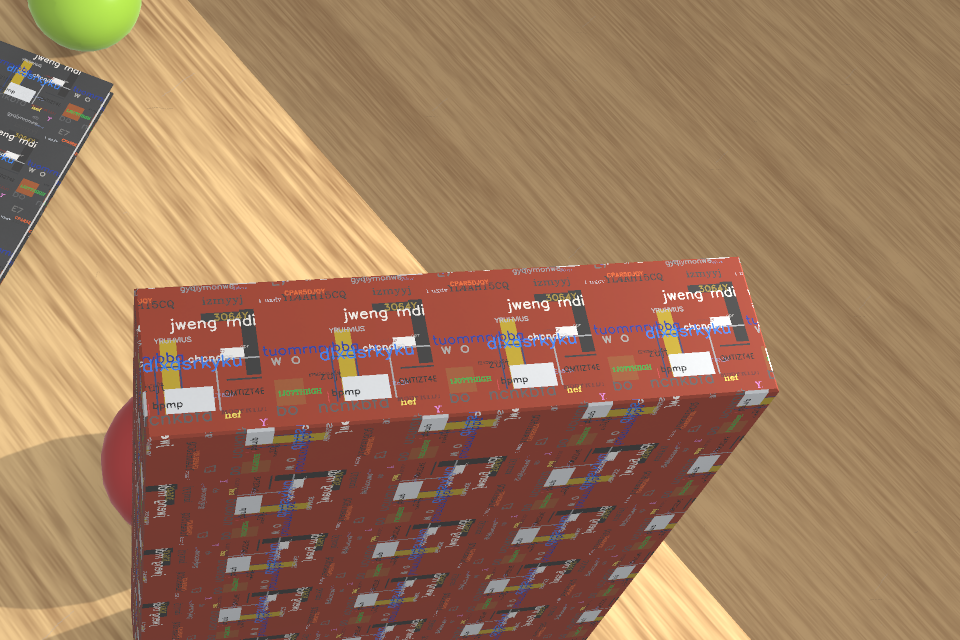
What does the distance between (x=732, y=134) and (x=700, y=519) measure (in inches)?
23.19

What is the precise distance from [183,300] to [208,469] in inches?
2.03

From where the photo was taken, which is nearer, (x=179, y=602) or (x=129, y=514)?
(x=179, y=602)

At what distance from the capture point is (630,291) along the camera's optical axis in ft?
1.651

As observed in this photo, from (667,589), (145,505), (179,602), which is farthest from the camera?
(667,589)

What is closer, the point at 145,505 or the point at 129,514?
the point at 145,505

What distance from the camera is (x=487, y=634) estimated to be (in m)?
0.669

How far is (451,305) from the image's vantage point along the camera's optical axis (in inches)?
19.19

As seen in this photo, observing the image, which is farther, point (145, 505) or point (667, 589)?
point (667, 589)

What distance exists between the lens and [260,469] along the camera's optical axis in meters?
0.477

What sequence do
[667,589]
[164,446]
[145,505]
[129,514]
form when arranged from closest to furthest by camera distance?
1. [164,446]
2. [145,505]
3. [129,514]
4. [667,589]

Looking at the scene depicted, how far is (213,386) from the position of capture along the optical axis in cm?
45.7

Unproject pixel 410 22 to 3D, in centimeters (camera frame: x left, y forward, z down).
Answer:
(9.6, 214.5, -41.0)

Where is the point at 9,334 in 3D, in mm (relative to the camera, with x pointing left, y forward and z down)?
(231, 765, 7)

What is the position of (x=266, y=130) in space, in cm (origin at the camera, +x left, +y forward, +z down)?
(11.7, 85.6, -10.4)

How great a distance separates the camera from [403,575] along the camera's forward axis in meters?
0.584

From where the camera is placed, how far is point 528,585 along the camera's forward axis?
2.038ft

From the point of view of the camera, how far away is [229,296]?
0.474m

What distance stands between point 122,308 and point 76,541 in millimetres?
126

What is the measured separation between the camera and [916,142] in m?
2.217

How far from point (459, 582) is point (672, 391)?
0.511ft

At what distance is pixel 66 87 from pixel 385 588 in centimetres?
37.8

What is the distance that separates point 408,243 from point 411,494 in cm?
145.6
